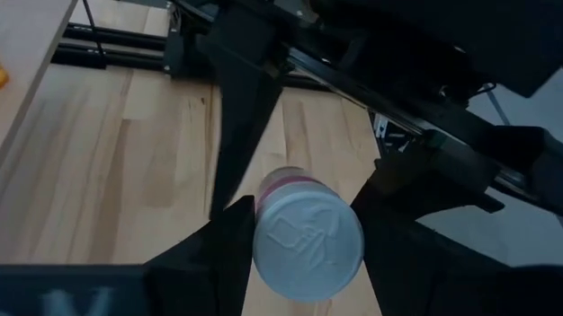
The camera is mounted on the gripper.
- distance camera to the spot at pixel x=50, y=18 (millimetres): 359
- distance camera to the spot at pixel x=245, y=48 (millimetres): 106
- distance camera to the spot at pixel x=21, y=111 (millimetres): 294
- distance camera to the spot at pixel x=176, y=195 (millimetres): 438
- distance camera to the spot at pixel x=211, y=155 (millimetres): 487
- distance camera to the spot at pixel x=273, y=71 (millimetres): 116
